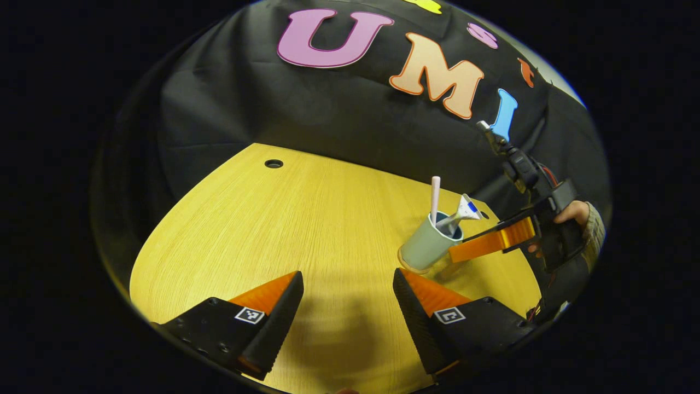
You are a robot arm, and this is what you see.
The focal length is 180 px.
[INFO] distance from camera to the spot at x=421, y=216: 47.4 centimetres.
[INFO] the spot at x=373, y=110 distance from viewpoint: 45.3 centimetres.
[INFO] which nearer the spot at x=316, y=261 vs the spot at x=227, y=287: The spot at x=227, y=287.
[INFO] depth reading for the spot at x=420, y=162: 58.0 centimetres.
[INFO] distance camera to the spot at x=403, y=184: 61.0 centimetres.
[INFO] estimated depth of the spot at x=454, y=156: 55.3 centimetres.
